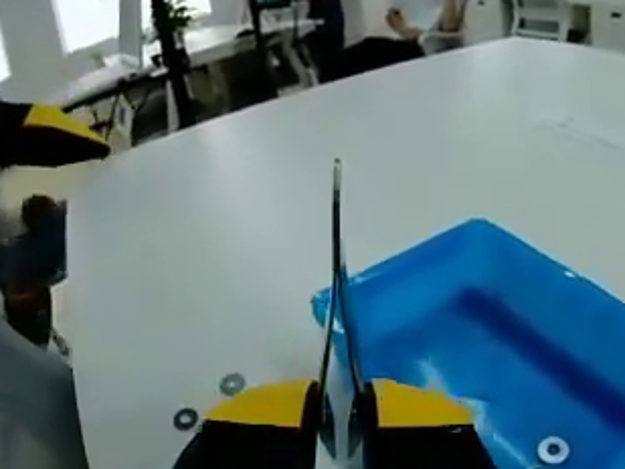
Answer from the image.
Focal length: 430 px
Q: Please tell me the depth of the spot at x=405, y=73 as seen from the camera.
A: The distance from the camera to the spot at x=405, y=73 is 79.1 cm.
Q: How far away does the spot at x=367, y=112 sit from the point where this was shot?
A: The spot at x=367, y=112 lies at roughly 61.6 cm from the camera.
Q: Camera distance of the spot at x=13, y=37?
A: The distance from the camera to the spot at x=13, y=37 comes out to 304.3 cm.
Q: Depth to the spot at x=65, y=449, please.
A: The spot at x=65, y=449 sits 21.7 cm from the camera.
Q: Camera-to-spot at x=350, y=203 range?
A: From where the picture was taken, the spot at x=350, y=203 is about 40.1 cm away.
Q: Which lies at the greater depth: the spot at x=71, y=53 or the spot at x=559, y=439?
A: Seen from the camera, of the spot at x=71, y=53 and the spot at x=559, y=439 the further one is the spot at x=71, y=53.
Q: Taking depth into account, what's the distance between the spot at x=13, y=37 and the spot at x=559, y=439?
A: The vector from the spot at x=13, y=37 to the spot at x=559, y=439 has a length of 458.2 cm.
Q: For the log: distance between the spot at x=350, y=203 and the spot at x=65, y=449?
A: The spot at x=65, y=449 lies at a distance from the spot at x=350, y=203 of about 31.8 cm.
